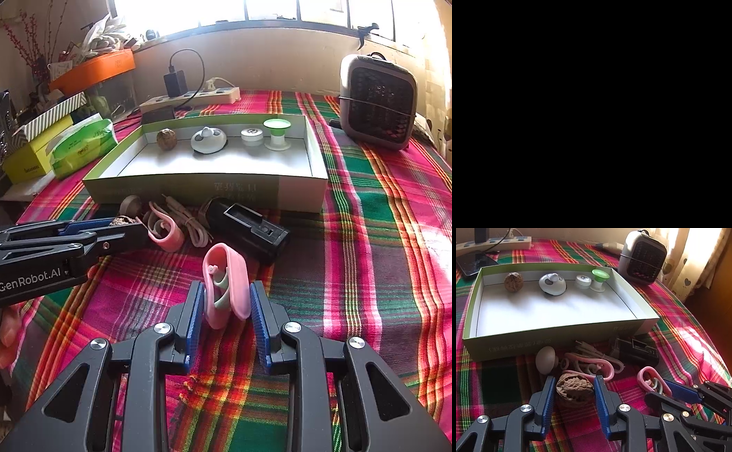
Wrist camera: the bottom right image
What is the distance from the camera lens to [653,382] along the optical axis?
147 mm

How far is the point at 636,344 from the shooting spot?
17.1 cm

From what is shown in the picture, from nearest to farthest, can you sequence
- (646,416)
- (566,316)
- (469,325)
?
(646,416) → (469,325) → (566,316)

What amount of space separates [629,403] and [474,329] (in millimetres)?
182

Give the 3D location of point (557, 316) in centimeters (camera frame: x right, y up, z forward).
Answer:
(-4.6, 3.1, 18.2)

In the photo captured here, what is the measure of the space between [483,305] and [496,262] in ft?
0.456

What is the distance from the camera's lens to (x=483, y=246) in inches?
9.61

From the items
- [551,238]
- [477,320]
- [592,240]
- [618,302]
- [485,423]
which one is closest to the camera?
[485,423]

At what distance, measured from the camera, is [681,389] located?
0.452 feet

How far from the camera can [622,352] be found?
157mm

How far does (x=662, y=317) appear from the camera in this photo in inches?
11.21

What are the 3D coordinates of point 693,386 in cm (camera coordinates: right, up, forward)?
(11.7, -5.2, 13.5)

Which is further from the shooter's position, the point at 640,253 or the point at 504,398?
the point at 640,253

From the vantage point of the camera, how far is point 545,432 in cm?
6.6

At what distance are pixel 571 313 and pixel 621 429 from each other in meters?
0.159

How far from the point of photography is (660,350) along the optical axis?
0.705 ft

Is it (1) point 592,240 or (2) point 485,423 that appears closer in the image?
(2) point 485,423

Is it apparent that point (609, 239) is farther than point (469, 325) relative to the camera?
Yes

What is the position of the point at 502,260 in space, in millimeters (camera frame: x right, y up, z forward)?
(-195, 181, 243)

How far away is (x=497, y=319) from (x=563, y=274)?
0.140 meters

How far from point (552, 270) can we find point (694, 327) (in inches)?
14.61

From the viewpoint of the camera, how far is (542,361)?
0.118 m
